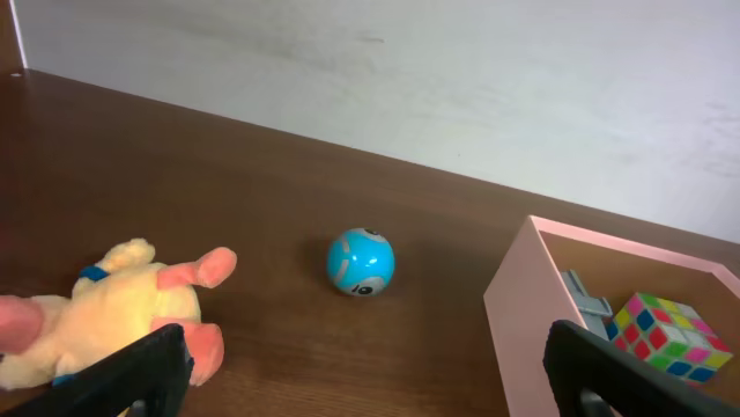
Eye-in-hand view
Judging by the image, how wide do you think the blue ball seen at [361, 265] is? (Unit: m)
About 0.057 meters

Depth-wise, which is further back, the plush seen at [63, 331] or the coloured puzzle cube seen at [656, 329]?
The coloured puzzle cube

